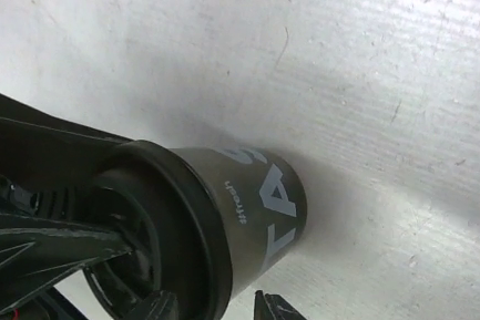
What is the separation between the fingertips and the lid at column 185, row 239 in cm? Roughly is fine.
2 cm
Give the straight-line distance between the cup at column 258, row 213 and the tool tip. Report lengths in cm. Roughly is fine.
5 cm
